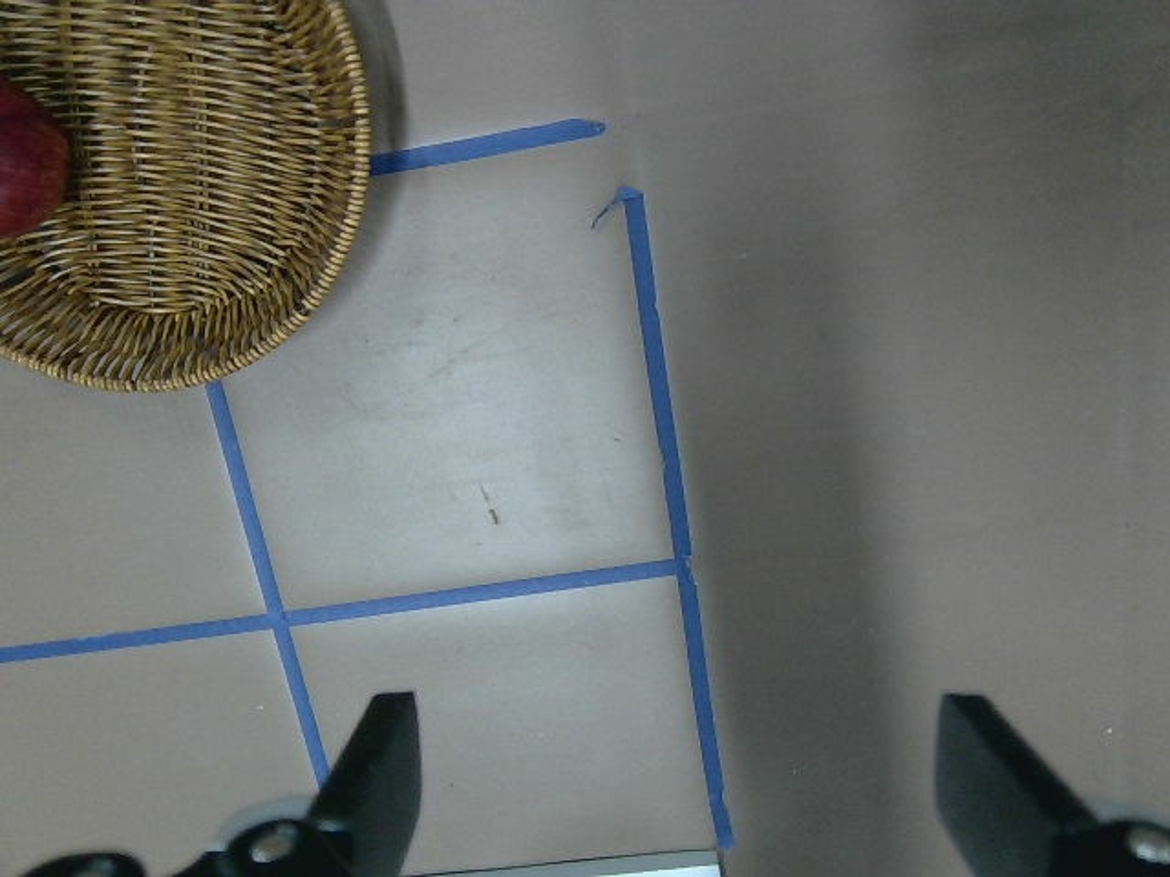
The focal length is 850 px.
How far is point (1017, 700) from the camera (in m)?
0.48
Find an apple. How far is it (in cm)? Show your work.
Pixel: (33, 147)
Edges: (34, 101), (34, 229)
Apparent span = 229 - 101 = 128 px
Actual span: about 5.7 cm
Depth = focal length * actual span / apparent span = 850 * 5.7 / 128 = 37.9 cm
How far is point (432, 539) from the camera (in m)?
0.47
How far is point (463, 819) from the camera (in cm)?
51.8
